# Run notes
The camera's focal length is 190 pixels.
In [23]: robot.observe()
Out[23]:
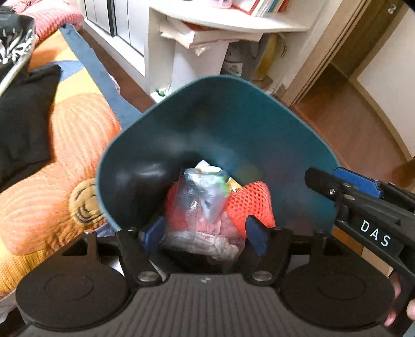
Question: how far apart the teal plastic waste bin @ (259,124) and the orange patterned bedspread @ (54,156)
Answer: 28.7 cm

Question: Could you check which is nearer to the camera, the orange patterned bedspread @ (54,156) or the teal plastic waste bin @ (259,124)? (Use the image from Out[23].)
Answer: the orange patterned bedspread

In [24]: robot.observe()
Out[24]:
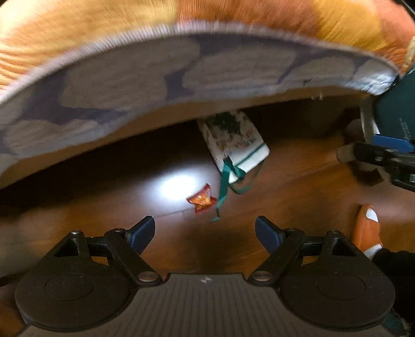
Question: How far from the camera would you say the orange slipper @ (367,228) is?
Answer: 39.4 cm

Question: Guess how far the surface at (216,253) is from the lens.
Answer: 42.1 cm

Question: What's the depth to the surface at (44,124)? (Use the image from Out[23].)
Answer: 19.6 cm

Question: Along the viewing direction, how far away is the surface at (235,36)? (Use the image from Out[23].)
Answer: 46.2 cm

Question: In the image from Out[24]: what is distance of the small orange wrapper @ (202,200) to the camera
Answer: 43.0 cm

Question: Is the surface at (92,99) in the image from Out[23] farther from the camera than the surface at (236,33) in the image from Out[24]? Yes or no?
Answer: yes

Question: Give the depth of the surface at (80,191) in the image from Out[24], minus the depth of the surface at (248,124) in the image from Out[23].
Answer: 15.1 cm

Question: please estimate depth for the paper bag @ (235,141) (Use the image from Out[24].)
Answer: 43.5 cm

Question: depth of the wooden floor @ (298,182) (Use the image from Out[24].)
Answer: 44.9 cm

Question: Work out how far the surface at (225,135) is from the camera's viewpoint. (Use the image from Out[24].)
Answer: 44.0 cm

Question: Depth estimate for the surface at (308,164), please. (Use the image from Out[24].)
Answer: 45.7 cm

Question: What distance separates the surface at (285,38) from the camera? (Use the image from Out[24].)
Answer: 11.9 cm

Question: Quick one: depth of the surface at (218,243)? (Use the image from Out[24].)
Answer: 42.5 cm

